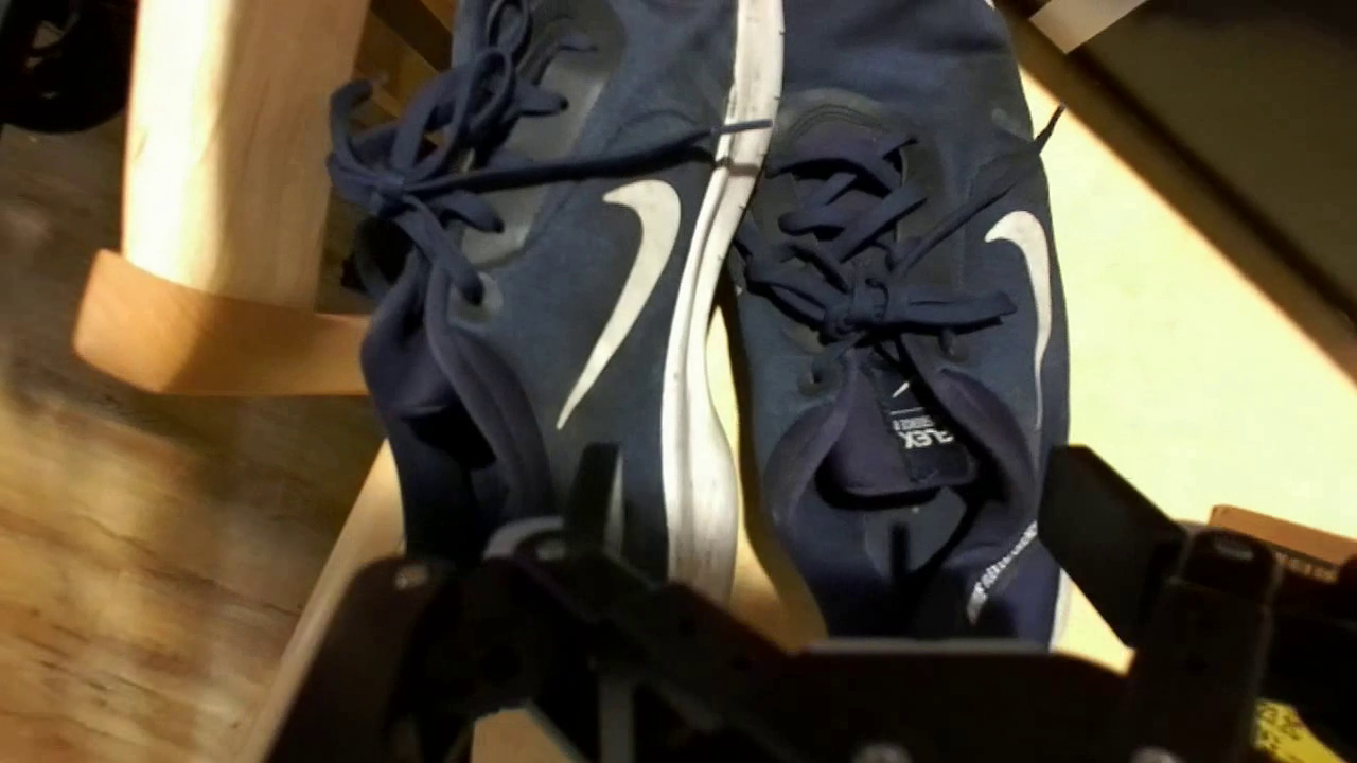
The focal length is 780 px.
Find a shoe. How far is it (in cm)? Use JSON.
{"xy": [897, 273], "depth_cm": 24.3}
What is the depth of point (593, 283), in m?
0.20
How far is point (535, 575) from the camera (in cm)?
10.9
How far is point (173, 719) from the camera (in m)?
1.29
